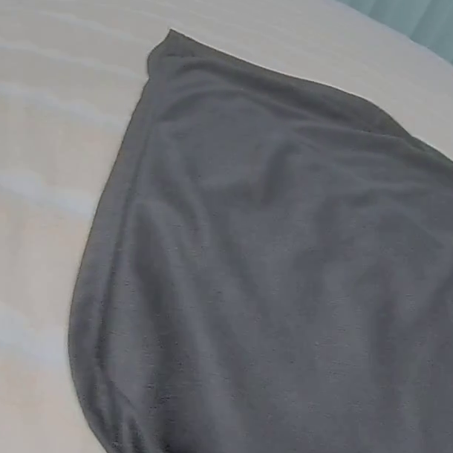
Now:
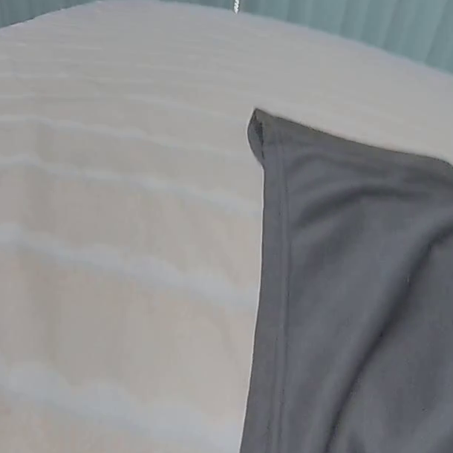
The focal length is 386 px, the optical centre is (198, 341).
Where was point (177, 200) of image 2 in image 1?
[30, 106]
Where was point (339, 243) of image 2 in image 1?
[183, 159]
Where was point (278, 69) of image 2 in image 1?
[224, 5]
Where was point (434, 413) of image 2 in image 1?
[220, 336]
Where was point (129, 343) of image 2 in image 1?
out of view
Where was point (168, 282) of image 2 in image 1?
out of view
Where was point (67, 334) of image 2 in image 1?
out of view
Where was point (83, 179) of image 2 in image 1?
out of view
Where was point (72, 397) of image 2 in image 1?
out of view
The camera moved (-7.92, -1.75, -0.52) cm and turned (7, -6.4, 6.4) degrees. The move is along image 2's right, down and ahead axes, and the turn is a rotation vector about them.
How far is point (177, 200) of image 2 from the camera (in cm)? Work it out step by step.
Same point in image 1: (30, 106)
Lens distortion: too large to triangulate
Estimated depth ≈ 23.3 cm
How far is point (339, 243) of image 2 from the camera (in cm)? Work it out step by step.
Same point in image 1: (183, 159)
Lens distortion: too large to triangulate
Estimated depth ≈ 22.0 cm
